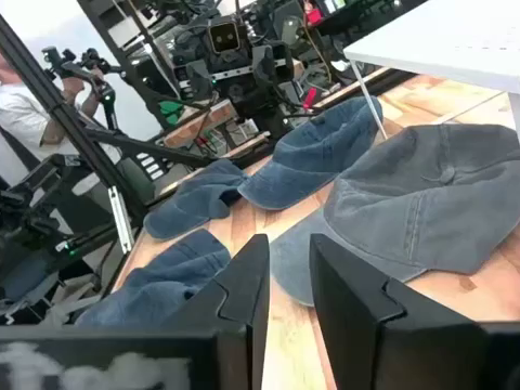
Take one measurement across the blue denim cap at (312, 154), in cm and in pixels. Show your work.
Actual size ≈ 22.1 cm
Endpoints: (246, 198), (372, 115)
Size in pixels = √((372 - 246)² + (198 - 115)²) = 151 px
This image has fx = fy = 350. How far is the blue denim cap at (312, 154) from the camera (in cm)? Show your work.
Depth = focal length × actual size / size in pixels = 350 × 22.1 / 151 = 51.2 cm
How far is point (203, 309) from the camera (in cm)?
6.3
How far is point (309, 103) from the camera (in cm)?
78.4
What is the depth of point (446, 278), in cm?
28.1
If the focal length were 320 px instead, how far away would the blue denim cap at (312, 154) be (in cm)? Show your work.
Depth = focal length × actual size / size in pixels = 320 × 22.1 / 151 = 46.8 cm
